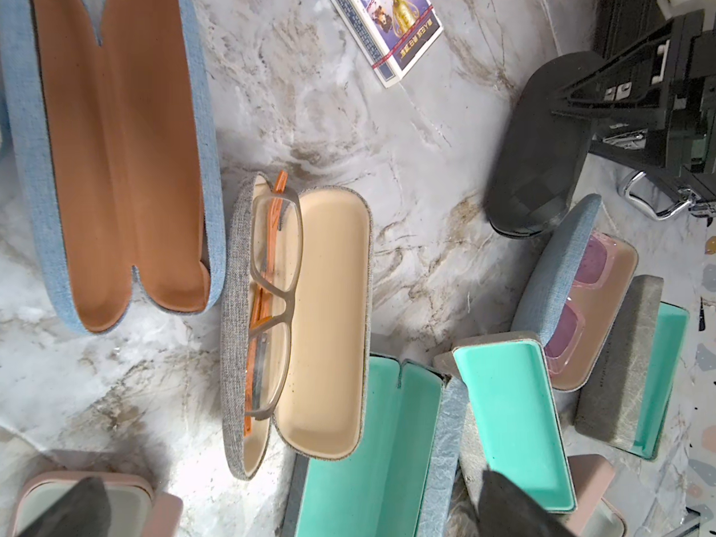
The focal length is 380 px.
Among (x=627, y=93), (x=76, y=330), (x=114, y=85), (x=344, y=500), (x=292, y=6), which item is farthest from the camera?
(x=627, y=93)

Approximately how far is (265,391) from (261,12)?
0.721 feet

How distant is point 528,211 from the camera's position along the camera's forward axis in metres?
0.33

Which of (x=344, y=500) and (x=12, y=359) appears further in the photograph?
(x=344, y=500)

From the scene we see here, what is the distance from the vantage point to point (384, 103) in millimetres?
295

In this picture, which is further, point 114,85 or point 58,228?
point 114,85

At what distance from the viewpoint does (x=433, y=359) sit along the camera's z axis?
0.33 meters

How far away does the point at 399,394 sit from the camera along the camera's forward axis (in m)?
0.29

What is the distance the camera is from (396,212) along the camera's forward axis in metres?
0.31

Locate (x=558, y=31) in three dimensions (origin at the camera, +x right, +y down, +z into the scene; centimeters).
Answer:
(18.8, -21.5, 41.7)

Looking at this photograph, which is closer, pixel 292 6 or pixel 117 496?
pixel 117 496

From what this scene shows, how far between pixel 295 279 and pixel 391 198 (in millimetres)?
110

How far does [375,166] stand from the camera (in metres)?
0.29

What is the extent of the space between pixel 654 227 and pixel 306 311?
51.3 centimetres

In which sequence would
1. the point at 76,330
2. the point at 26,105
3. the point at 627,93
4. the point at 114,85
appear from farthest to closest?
the point at 627,93, the point at 114,85, the point at 76,330, the point at 26,105

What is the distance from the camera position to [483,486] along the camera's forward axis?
0.319ft

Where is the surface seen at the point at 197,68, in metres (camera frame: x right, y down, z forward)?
(-0.074, -0.086, 0.168)

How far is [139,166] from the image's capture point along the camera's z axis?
0.604ft

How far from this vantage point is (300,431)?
0.784 feet

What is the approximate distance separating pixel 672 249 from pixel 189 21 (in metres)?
0.65

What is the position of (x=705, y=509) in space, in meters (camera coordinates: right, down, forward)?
(0.518, 0.344, 0.680)

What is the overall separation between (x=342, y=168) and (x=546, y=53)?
0.26m

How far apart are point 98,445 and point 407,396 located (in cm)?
19.6
